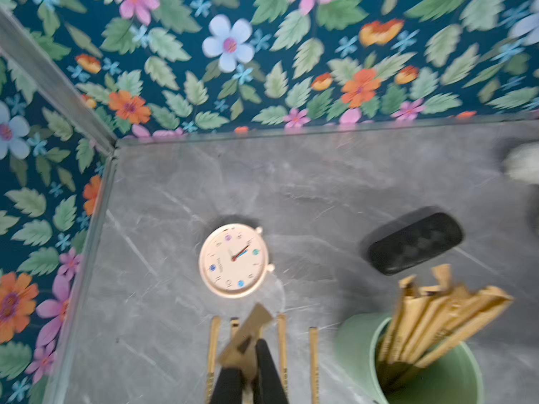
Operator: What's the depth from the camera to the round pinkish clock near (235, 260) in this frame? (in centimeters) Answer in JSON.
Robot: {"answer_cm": 43.3}
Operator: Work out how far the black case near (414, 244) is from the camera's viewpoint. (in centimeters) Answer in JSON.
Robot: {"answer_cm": 40.5}
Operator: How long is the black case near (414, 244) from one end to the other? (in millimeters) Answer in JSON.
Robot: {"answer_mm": 165}
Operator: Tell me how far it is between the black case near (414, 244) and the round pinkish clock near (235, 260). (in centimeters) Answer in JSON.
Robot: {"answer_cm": 30.7}
